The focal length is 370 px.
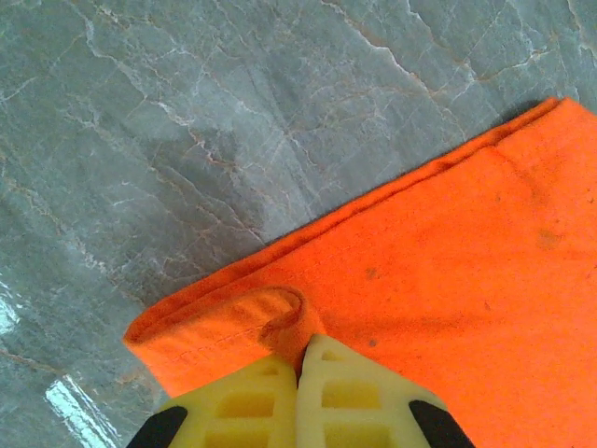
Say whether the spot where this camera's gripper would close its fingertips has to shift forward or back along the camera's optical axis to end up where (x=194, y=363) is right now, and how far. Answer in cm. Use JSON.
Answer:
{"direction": "forward", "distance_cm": 5.0}

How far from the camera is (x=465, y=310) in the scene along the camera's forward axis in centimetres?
19.0

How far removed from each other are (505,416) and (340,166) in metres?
0.184

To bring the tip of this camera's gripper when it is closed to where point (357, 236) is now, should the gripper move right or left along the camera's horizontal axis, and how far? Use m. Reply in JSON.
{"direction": "right", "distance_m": 0.028}

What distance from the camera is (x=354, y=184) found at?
162mm

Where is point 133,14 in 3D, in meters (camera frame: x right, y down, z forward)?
(-0.057, -0.075, 0.130)

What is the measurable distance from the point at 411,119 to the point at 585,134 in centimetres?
9.1

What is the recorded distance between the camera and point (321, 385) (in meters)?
0.070

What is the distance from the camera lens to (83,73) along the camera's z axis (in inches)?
5.10

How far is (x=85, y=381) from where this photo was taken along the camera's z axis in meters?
0.148

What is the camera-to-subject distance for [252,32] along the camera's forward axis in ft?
0.463

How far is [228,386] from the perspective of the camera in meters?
0.071

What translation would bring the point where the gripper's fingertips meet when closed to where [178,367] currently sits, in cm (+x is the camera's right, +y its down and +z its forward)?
(-4.7, 2.1, 5.0)

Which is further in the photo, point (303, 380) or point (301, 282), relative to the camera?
point (301, 282)

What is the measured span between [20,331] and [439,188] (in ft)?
0.606

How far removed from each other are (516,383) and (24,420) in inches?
9.73

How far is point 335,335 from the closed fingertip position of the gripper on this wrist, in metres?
0.081

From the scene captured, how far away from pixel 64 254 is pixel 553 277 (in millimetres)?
237

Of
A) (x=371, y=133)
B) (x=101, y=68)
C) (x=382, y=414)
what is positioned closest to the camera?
(x=382, y=414)

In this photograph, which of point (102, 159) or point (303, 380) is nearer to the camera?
point (303, 380)

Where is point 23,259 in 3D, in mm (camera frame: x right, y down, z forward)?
(-100, 13, 135)

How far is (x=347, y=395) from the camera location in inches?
2.81

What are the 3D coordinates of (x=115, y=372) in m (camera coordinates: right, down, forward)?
(-0.074, 0.061, 0.150)

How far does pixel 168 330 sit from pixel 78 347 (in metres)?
0.038

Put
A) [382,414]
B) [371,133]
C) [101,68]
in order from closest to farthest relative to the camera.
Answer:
[382,414]
[101,68]
[371,133]

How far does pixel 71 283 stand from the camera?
0.460ft
